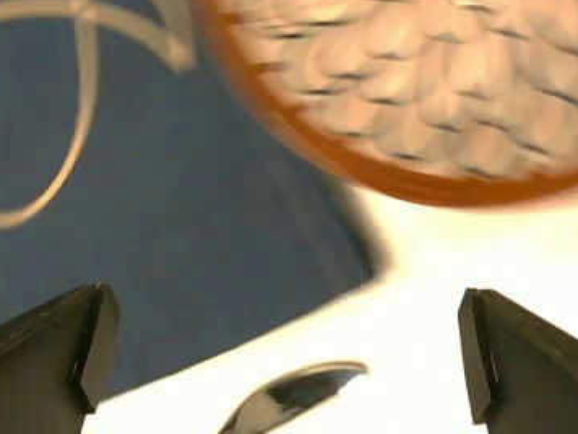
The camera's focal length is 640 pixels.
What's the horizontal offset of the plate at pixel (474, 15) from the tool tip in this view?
66 millimeters right.
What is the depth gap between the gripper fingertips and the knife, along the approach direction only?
55 millimeters.
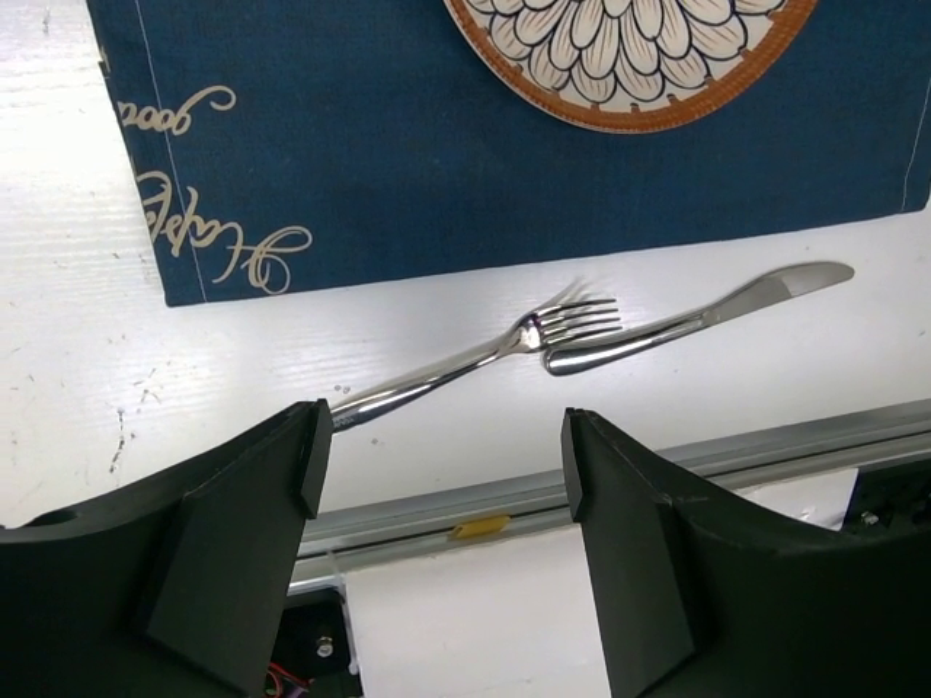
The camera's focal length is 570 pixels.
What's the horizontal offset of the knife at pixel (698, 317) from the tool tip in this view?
156 millimeters right.
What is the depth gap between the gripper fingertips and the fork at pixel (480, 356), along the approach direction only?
135 millimeters.
